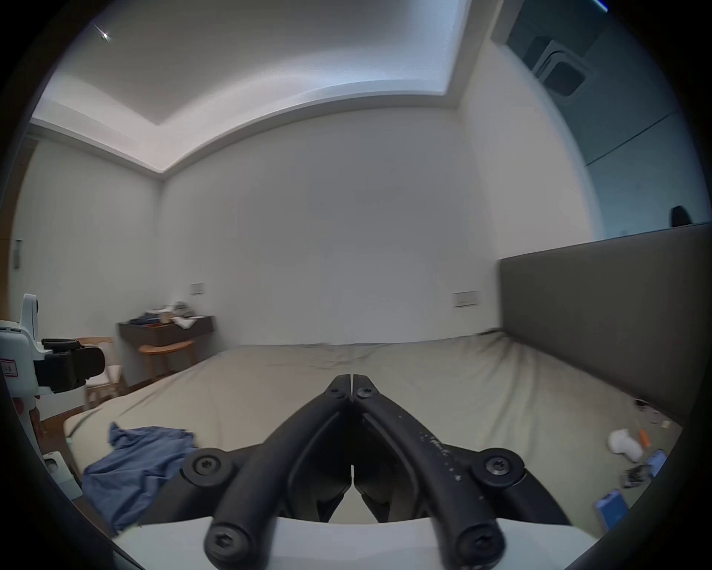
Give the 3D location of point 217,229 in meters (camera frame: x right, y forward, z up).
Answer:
(-1.209, 1.534, 0.490)

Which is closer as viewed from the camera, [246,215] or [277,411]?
[277,411]

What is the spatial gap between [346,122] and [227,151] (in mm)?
1167

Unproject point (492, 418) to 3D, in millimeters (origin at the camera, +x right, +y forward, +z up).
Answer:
(398, 451, -390)

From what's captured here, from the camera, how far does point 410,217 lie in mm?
1341

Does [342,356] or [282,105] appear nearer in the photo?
[342,356]

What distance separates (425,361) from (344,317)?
2.060 ft

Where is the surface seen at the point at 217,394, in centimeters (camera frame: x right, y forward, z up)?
(-60.2, 70.6, -47.2)

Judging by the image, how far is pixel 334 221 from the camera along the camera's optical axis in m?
1.406

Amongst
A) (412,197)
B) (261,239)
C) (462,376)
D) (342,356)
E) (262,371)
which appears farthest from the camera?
(261,239)

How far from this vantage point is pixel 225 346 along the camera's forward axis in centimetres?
155.7

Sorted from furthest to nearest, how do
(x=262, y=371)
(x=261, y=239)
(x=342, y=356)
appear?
1. (x=261, y=239)
2. (x=342, y=356)
3. (x=262, y=371)

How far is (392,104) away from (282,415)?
6.998 feet

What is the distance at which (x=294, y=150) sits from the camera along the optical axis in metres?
1.431

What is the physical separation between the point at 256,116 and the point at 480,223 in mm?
2126

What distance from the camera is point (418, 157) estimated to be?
4.335 feet

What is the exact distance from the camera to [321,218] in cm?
141.7

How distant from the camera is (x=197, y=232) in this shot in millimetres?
1567

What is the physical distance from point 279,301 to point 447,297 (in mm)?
1174

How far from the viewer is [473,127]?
1.142m

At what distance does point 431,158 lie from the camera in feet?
4.299

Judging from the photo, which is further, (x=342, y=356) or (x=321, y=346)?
(x=321, y=346)

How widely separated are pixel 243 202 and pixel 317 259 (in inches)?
33.27
